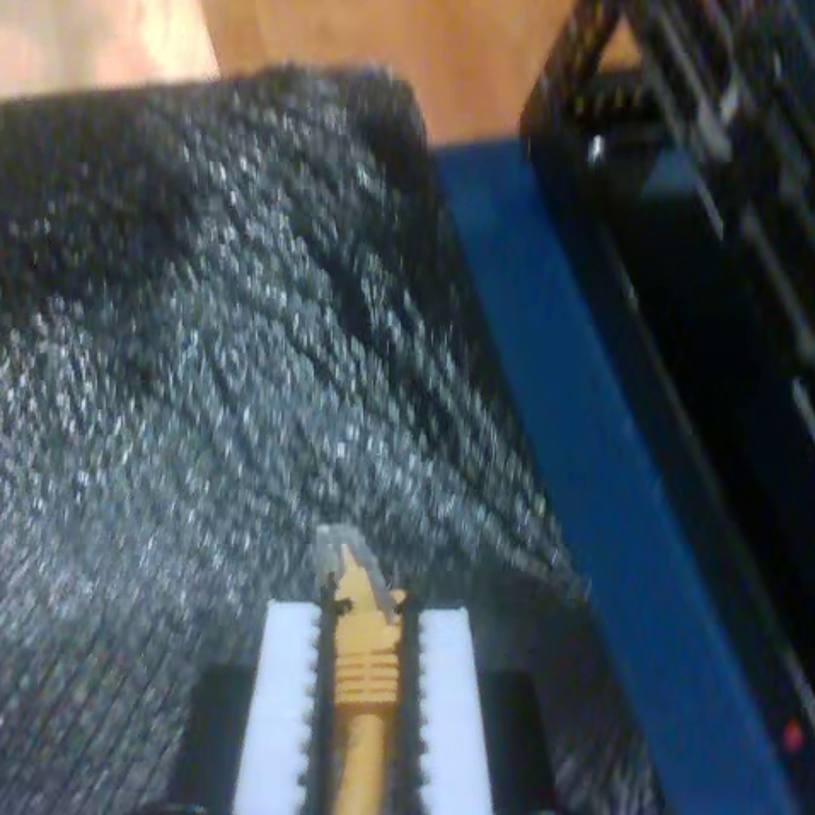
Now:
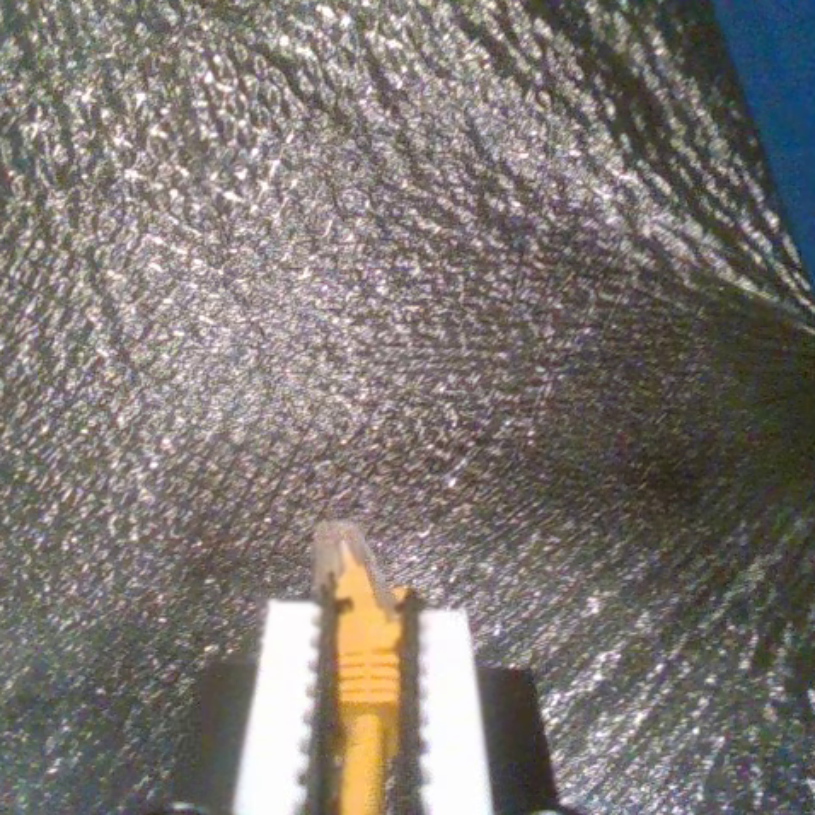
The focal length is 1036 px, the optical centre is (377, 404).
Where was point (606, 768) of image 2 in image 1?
out of view
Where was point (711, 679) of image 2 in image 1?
out of view
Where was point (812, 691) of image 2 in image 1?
out of view
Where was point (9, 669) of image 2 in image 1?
out of view
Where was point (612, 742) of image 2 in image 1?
out of view
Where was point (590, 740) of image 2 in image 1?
out of view
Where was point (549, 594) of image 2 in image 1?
out of view
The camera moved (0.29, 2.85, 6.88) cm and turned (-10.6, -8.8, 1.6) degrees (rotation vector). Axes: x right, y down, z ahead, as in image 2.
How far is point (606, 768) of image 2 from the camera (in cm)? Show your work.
Same point in image 1: out of view, so can't triangulate
Depth ≈ 35.0 cm
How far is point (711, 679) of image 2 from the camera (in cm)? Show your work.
Same point in image 1: out of view, so can't triangulate
Depth ≈ 35.6 cm
